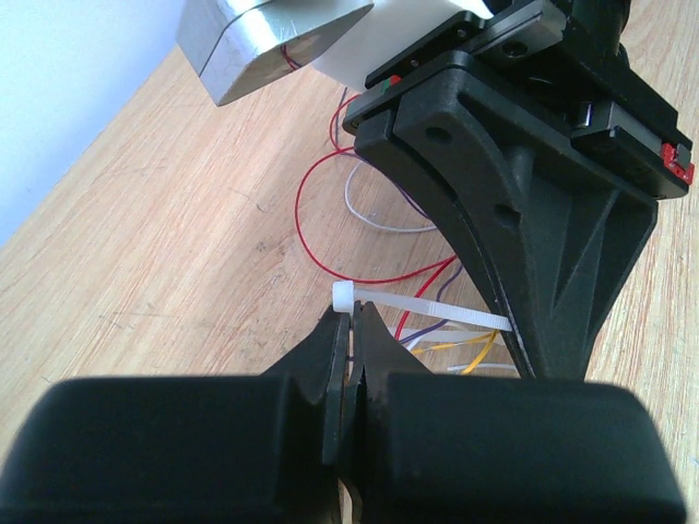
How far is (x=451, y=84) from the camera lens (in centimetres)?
10.5

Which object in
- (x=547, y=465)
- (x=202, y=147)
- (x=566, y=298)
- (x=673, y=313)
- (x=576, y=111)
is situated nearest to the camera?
(x=547, y=465)

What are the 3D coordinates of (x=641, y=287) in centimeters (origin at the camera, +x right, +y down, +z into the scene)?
(15.1, 1.2, 22.0)

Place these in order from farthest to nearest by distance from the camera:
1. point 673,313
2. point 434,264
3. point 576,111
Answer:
point 434,264, point 673,313, point 576,111

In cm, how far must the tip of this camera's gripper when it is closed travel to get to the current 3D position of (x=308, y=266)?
15.8

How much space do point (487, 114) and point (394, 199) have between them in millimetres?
202

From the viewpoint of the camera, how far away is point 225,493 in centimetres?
2.9

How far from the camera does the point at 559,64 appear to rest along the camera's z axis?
114 millimetres

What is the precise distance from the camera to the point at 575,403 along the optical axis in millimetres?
33

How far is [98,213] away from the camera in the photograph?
44.3 cm

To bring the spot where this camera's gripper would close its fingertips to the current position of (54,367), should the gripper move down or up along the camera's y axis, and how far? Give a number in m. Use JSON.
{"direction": "down", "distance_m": 0.065}

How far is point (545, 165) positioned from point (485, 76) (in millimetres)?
39

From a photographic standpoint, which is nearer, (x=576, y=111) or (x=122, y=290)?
(x=576, y=111)

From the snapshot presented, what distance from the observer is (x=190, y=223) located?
38.0 centimetres

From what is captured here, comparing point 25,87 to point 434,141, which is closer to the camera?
point 434,141

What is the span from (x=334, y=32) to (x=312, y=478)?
109 millimetres

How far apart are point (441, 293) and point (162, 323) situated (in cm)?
21.1

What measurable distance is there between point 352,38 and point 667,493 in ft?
0.425

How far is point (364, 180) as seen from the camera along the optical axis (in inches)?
13.12

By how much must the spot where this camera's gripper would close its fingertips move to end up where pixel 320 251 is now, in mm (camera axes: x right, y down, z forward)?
(-15, -27, 160)

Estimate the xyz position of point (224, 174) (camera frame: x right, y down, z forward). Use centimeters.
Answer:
(-11.9, -8.5, 40.4)

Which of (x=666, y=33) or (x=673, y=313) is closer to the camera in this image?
(x=673, y=313)

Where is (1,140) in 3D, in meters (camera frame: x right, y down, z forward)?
(-0.410, -0.145, 0.497)

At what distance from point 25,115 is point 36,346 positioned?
1.052 ft

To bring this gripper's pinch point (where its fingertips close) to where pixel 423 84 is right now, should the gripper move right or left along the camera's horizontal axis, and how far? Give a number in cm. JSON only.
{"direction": "right", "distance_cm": 2.6}

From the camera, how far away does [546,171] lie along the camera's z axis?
13.5cm

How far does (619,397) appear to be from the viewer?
0.033 meters
